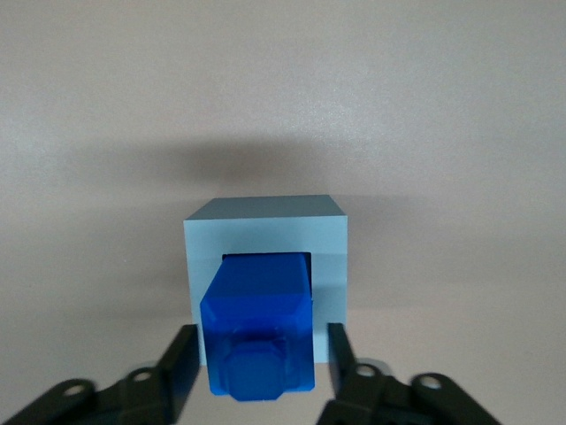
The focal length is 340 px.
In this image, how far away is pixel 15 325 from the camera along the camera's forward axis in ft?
0.94

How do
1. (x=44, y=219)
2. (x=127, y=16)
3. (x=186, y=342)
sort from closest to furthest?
1. (x=186, y=342)
2. (x=127, y=16)
3. (x=44, y=219)

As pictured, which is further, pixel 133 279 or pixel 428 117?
pixel 133 279

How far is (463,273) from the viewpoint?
0.916ft

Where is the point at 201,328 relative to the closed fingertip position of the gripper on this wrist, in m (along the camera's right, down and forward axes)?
(-0.040, 0.013, 0.041)

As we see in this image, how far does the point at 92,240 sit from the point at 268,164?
6.07 inches

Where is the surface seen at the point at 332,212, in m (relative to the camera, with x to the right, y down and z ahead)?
(0.027, -0.001, 0.201)

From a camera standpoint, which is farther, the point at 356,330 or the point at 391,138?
the point at 356,330

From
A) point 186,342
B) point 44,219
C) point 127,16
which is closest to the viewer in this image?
point 186,342

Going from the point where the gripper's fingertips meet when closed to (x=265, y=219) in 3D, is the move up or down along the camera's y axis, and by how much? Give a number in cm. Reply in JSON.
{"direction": "up", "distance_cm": 5.0}

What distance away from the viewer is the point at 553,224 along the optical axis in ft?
0.89

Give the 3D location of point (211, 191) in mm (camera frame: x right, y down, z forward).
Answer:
(-58, -17, 266)

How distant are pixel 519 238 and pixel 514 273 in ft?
0.10

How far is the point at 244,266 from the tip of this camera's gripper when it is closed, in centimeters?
3.5

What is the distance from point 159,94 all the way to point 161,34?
0.04 metres

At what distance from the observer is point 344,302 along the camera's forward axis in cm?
19.8

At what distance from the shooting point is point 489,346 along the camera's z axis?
292mm

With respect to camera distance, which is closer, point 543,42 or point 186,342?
point 186,342

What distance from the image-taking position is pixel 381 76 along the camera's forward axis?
0.820 ft

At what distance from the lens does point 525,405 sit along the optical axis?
0.996 feet

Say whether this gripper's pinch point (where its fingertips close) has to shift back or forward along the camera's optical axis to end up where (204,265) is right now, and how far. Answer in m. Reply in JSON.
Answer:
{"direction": "forward", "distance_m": 0.038}

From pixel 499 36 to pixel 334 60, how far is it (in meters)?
0.12

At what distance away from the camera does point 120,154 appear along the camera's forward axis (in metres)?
0.26

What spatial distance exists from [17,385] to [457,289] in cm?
38.8

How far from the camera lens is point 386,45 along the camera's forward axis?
9.68 inches

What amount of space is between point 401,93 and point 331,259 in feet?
0.47

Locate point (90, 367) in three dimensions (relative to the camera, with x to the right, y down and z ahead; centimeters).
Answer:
(-17.1, 13.5, 29.3)
